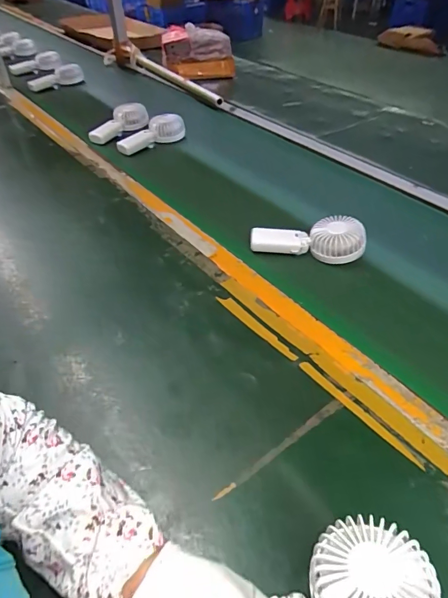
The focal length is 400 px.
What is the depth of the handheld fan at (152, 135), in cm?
99.8
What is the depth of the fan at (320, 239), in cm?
67.5
